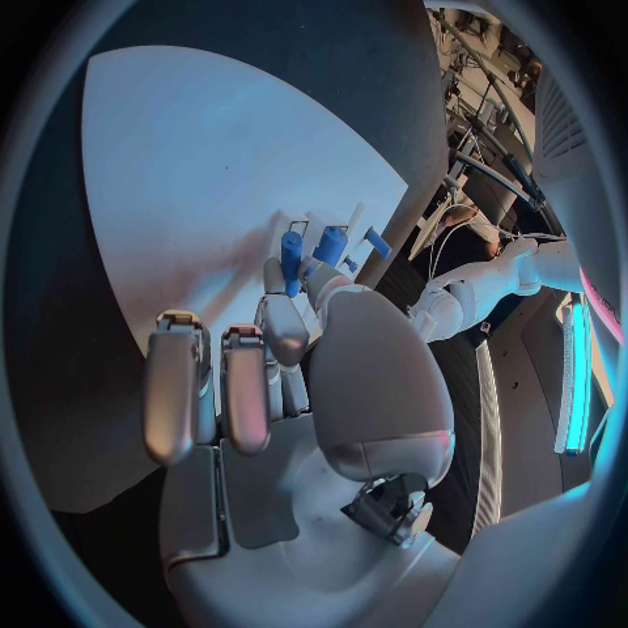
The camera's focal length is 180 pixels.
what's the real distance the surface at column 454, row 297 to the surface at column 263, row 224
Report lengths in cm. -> 40.5 centimeters
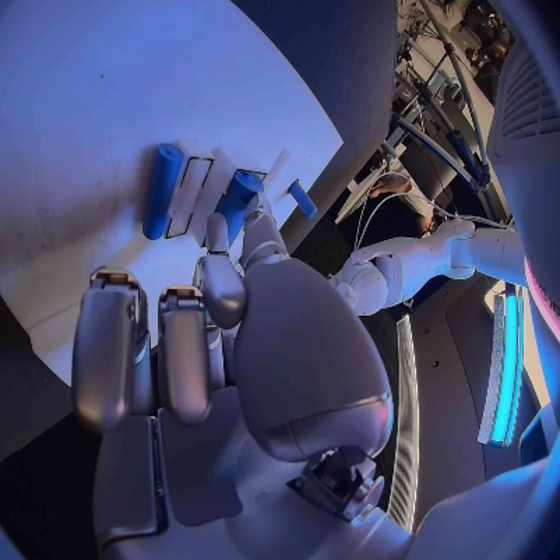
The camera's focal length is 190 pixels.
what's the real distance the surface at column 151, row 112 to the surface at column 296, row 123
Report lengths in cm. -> 13.4 centimeters
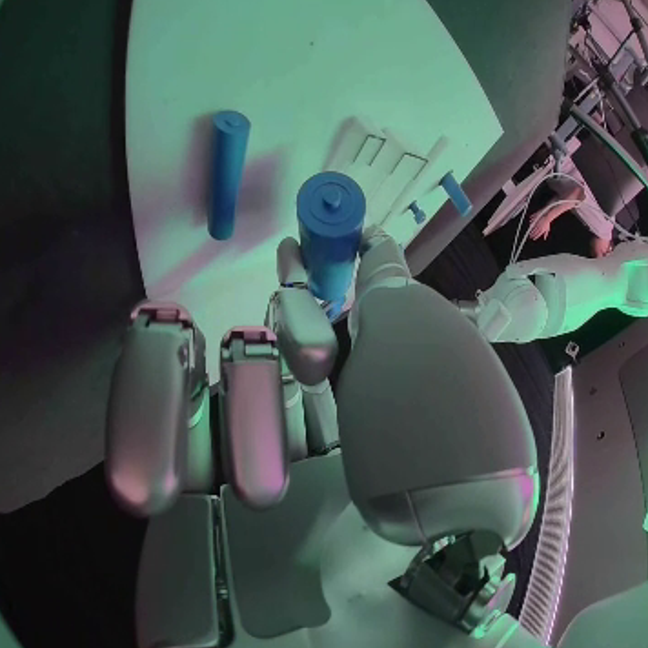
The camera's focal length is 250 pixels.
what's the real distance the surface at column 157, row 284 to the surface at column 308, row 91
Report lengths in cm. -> 11.8 centimeters
